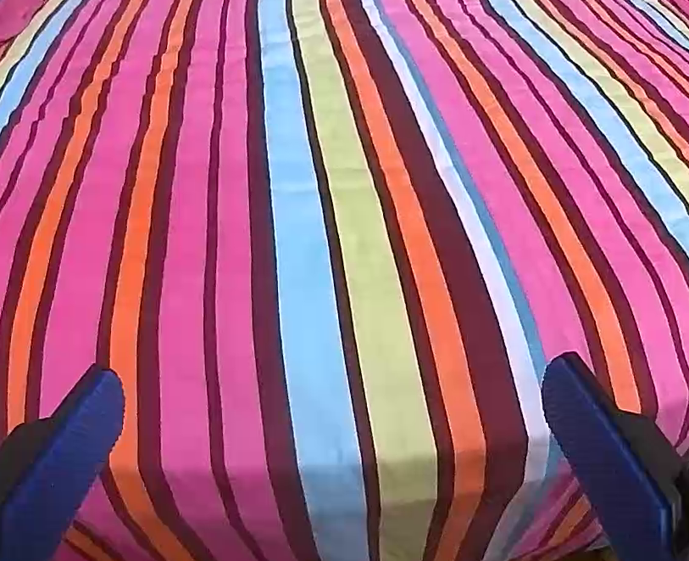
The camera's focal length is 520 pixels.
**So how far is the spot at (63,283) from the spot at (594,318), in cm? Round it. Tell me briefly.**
Best guess: 32cm.

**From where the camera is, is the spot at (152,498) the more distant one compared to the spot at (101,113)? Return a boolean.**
false

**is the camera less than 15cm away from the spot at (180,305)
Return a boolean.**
false

